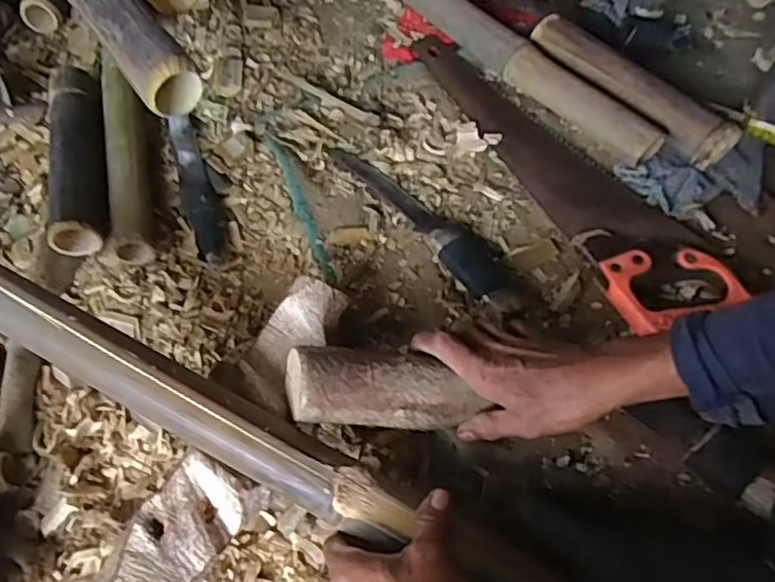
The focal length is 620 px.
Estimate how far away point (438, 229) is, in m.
0.679
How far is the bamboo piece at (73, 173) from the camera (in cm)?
73.6
